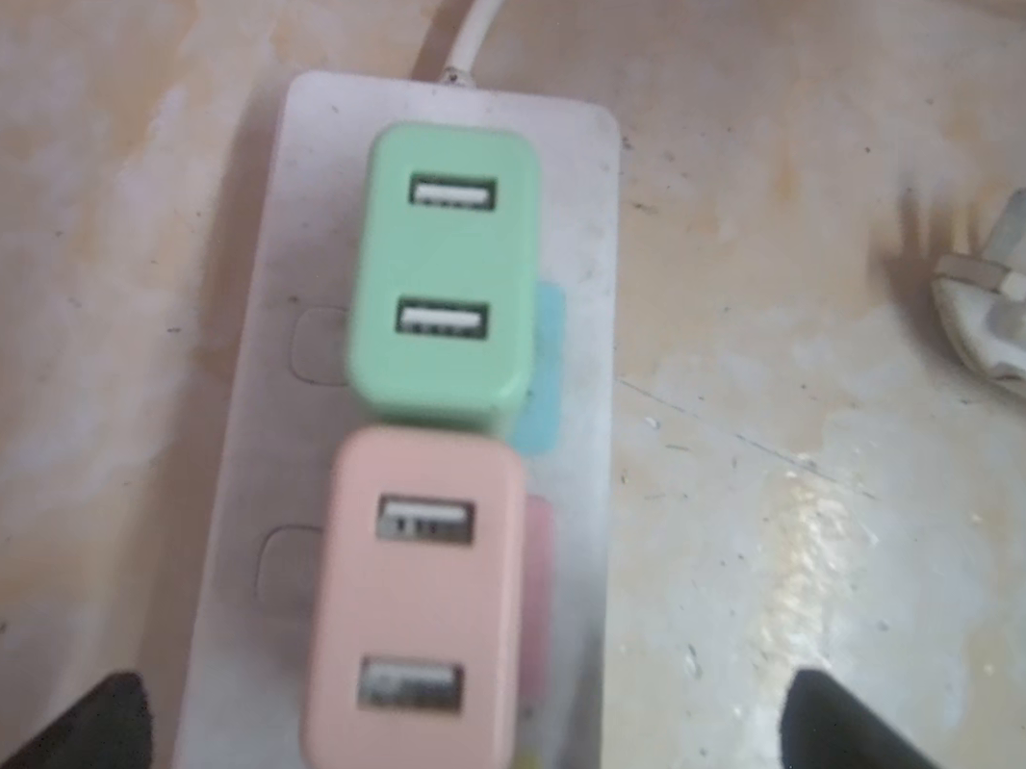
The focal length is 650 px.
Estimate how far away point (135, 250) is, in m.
0.168
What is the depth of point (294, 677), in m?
0.119
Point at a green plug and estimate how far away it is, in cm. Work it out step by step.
Position in the image: (442, 318)
Edge pixels: (431, 426), (465, 127)
Size in the image = sqrt((465 - 431)^2 + (426 - 127)^2) = 301 px
Real size ≈ 4.1 cm
Depth = focal length * real size / size in the image = 650 * 4.1 / 301 = 8.9 cm
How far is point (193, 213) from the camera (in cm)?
17.1
